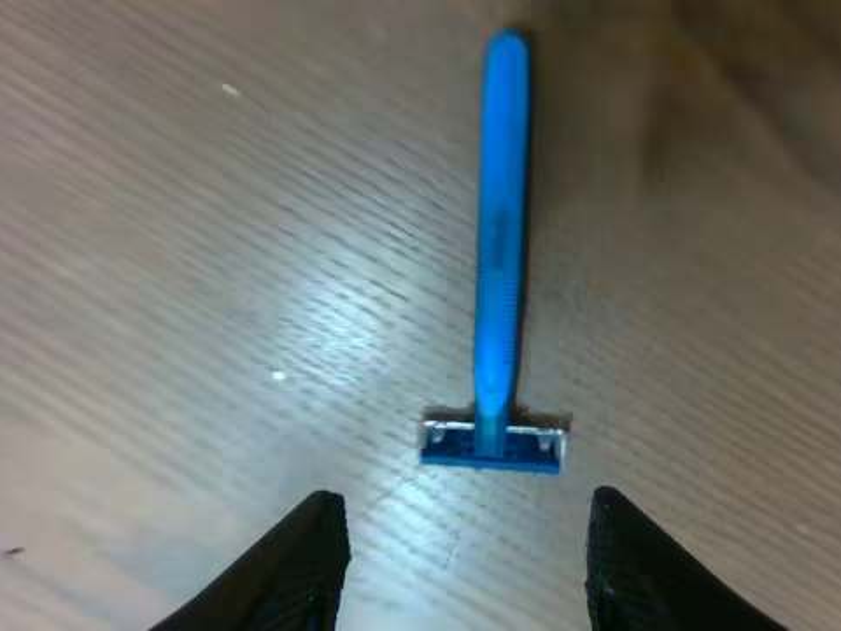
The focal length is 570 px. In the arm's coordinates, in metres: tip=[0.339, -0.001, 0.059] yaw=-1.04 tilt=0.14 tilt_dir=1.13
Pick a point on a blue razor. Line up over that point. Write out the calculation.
Blue razor: pixel (479, 440)
Going straight down, the gripper lands at: (467, 362)
Gap right in the image ≈ 0.003 m
Gap up in the image ≈ -0.024 m
Image right, in the arm's axes = (cos(yaw), sin(yaw)) = (cos(-1.04), sin(-1.04)) = (0.506, -0.862)
Image up, in the arm's axes = (-sin(yaw), cos(yaw)) = (0.862, 0.506)
Move = gap right × image right + gap up × image up = 0.003 × (0.506, -0.862) + (-0.024) × (0.862, 0.506) = (-0.019, -0.015) m
New position = tip + move = (0.339, -0.001) + (-0.019, -0.015) = (0.320, -0.016) m
Distance to move = √((-0.019)² + (-0.015)²) = 0.024 m
Lined up to begin with (within 0.02 m)? 0.024 ≥ 0.02, so no
